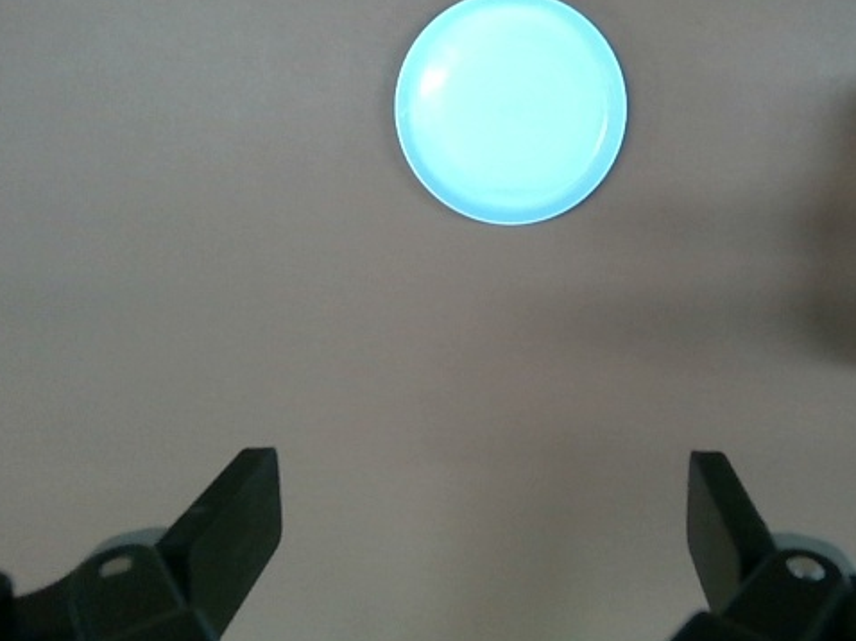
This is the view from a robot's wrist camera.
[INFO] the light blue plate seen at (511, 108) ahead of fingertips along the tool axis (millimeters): 417
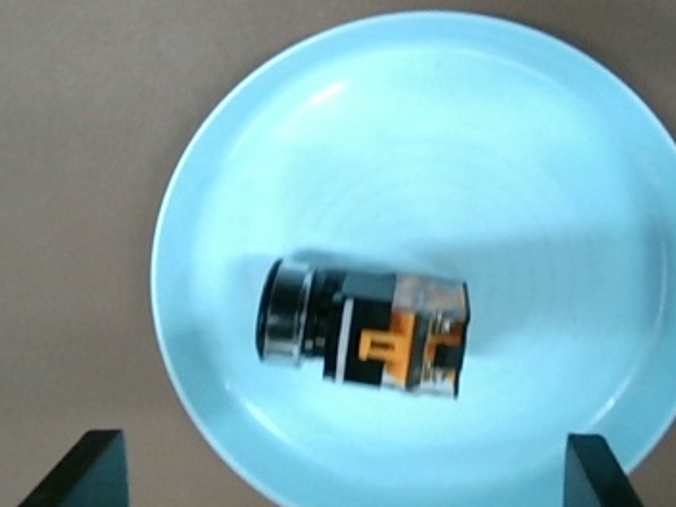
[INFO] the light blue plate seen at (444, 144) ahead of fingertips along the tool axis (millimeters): 91
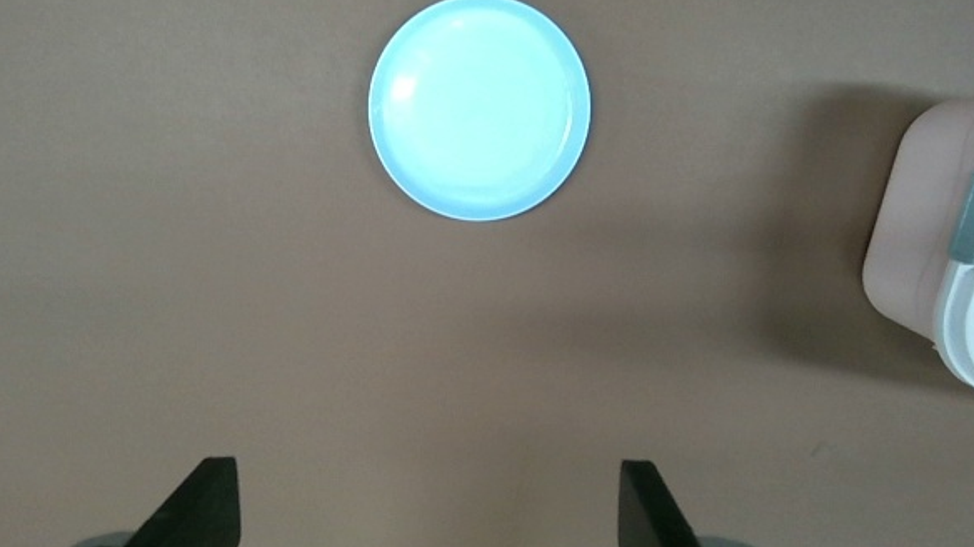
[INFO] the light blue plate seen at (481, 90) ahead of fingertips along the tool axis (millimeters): 402
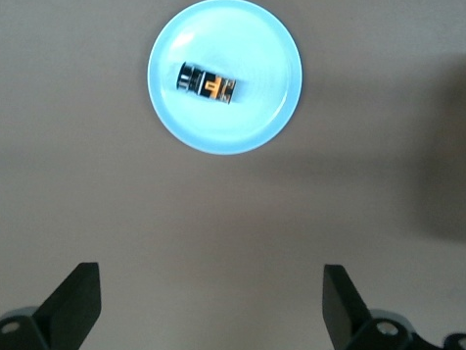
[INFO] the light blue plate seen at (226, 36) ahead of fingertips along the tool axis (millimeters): 308
